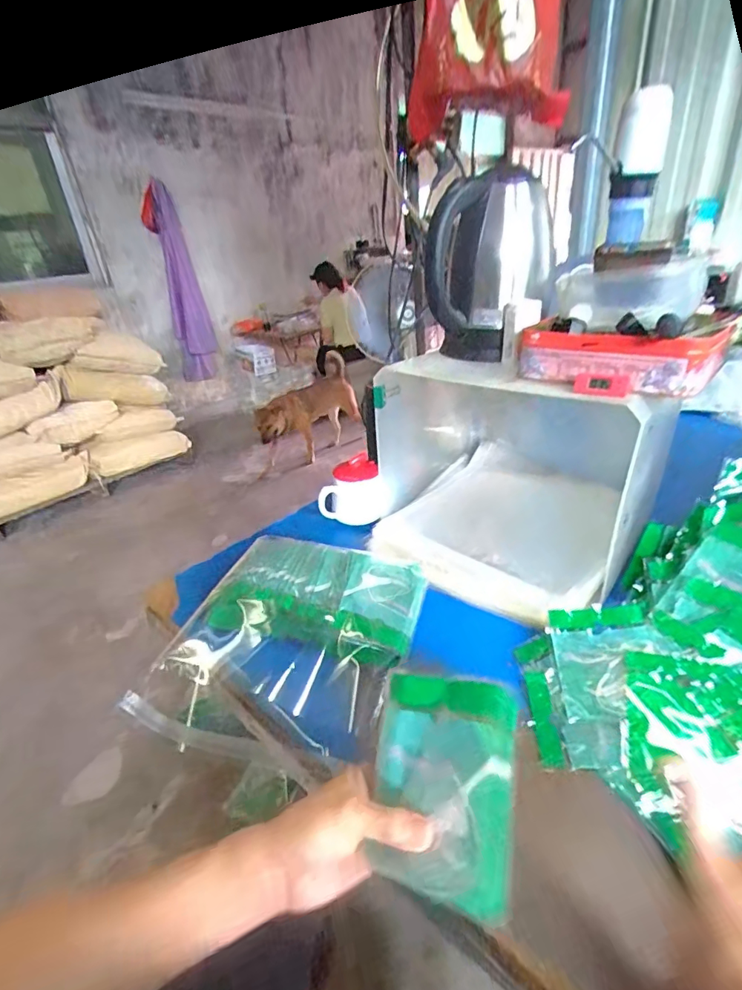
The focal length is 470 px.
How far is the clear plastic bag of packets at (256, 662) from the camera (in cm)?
58.5
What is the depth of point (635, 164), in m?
0.646
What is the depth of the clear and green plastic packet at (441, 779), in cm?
34.1
